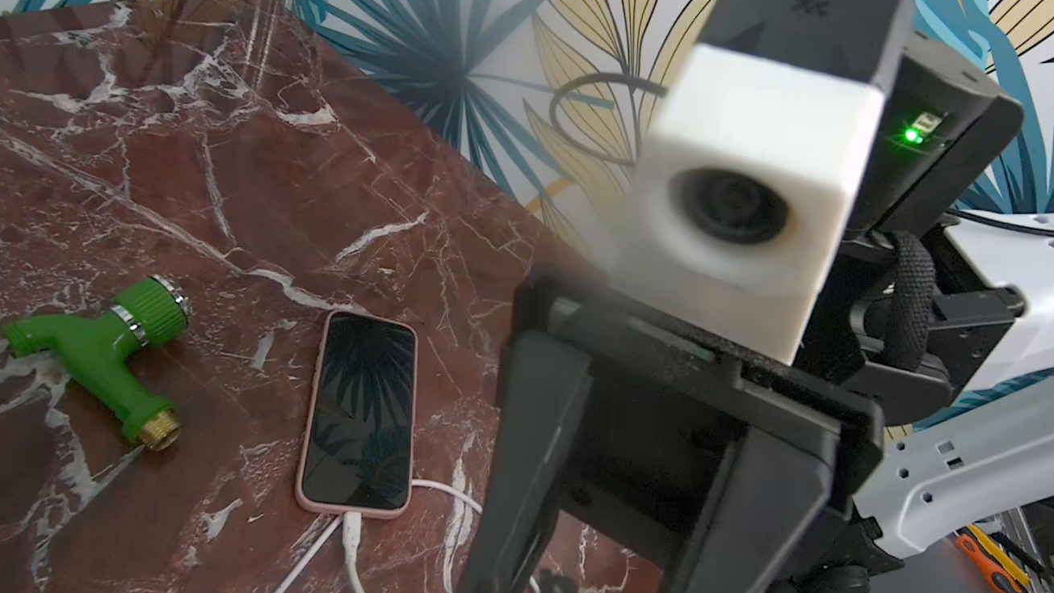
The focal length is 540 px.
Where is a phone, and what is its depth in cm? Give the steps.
Pixel: (358, 425)
Edges: (350, 513), (370, 316)
Size in the image = sqrt((370 - 350)^2 + (513 - 316)^2) = 198 px
Physical size: about 15.0 cm
Depth = focal length * physical size / size in the image = 540 * 15.0 / 198 = 40.9 cm
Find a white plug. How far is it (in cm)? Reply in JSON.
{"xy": [351, 528], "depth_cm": 34.2}
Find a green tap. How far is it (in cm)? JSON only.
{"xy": [107, 355], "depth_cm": 31.7}
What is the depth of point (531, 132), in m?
0.70
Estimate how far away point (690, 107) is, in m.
0.08
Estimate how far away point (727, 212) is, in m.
0.09
